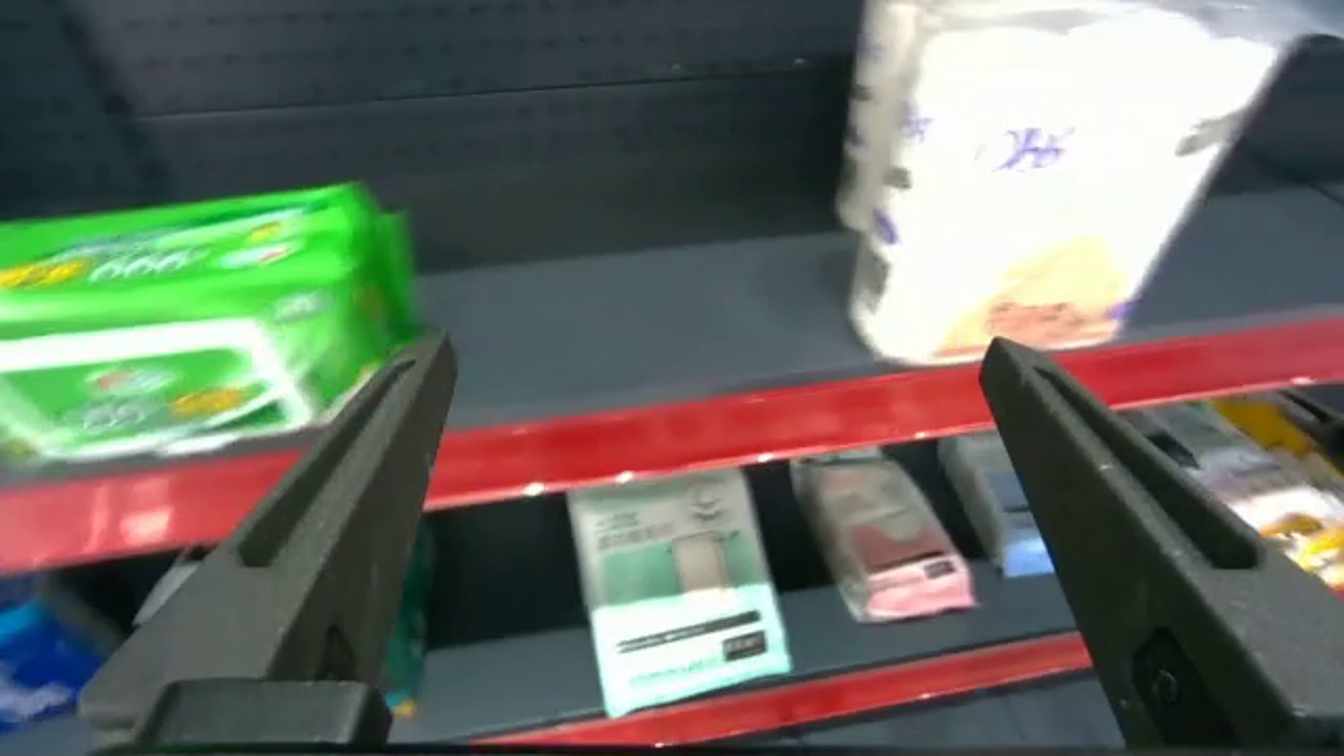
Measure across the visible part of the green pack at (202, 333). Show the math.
Actual size ~ 11.0 cm
Edges: (188, 204), (216, 448)
Size in pixels = sqrt((216 - 188)**2 + (448 - 204)**2) = 246 px
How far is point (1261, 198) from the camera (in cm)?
49.2
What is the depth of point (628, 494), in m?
0.661
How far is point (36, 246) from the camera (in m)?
0.285
